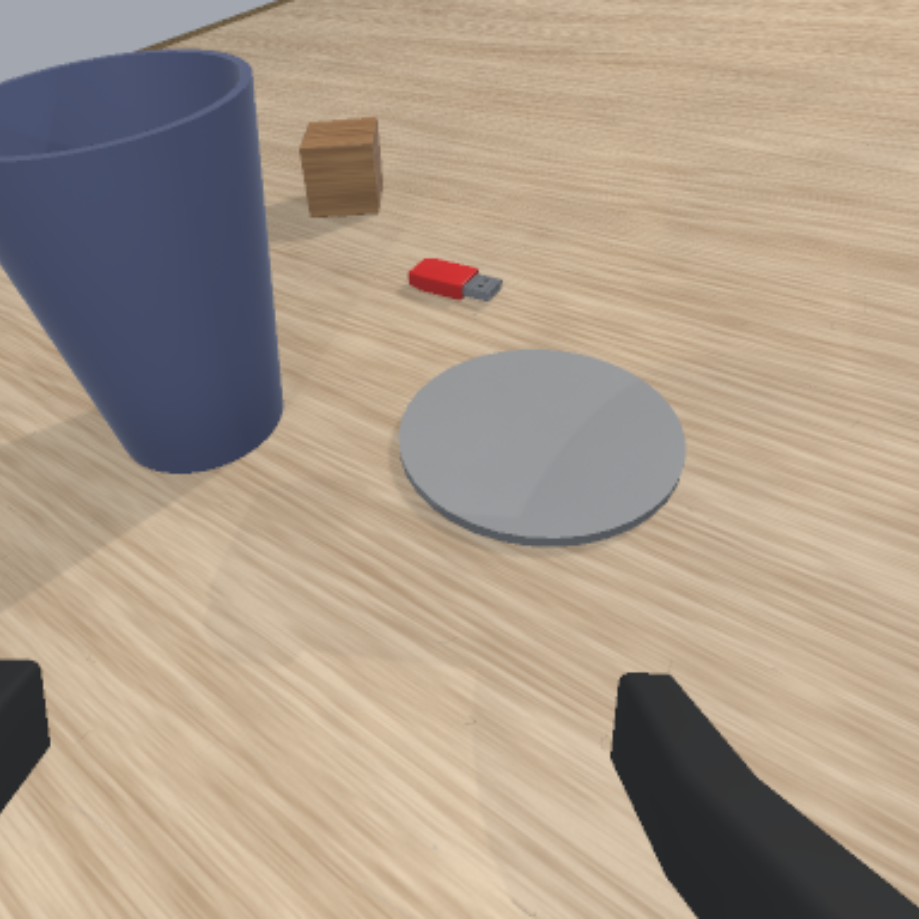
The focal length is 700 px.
### Is the coaster at pixel (542,448) on the gripper's right or left side?
right

### Say whether the arm needs to shift left or right to align with the plug at pixel (453,281).
right

### Are my fingertips within 20 cm of the cup at pixel (132,240)?
yep

### Should you shift left or right to be lined up with the spot at pixel (446,405)?
right

### From the fingertips, how far forward (along the gripper axis) is the cube at pixel (343,168)?
26.1 cm

### I'm the arm. In my wrist camera, how far is the cube at pixel (343,168) above or below where I'm pointing?
up by 12.8 cm

